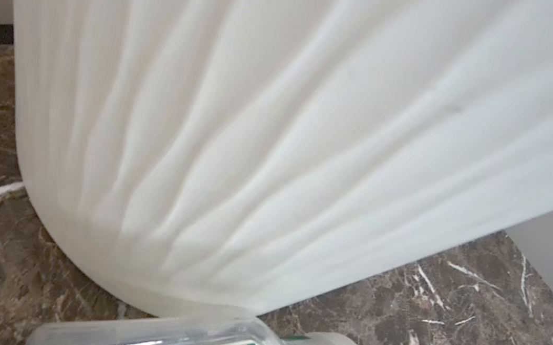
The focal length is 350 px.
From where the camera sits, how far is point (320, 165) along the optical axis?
0.083 meters

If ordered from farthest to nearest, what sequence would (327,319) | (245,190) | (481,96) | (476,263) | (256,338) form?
(476,263)
(327,319)
(256,338)
(245,190)
(481,96)

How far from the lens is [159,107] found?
8.3 cm

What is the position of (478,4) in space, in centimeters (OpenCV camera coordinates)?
(2.6, -2.1, 5.9)

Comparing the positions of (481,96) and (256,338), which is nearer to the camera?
(481,96)

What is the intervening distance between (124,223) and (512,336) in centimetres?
42.3

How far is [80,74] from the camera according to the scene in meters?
0.092

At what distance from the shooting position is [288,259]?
0.115 m

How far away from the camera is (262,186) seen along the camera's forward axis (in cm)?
9.0

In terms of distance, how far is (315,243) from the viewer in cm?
10.7

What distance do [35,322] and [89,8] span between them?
5.15 inches

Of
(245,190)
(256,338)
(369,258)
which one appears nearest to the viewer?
(245,190)

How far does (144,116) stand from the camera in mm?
87

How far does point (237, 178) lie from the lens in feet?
0.294

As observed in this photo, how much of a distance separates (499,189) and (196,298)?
0.110 metres

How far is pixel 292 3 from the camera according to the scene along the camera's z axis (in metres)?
0.063

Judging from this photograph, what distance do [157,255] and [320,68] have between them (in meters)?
0.089

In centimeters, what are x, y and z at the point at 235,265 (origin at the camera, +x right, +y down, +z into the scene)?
(-1.5, 3.1, 12.0)

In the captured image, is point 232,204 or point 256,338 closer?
point 232,204

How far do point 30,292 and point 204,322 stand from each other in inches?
3.41

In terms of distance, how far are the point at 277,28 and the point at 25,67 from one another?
10.4cm

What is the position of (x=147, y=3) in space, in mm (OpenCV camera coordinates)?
(-27, -32, 72)

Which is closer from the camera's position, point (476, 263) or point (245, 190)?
point (245, 190)
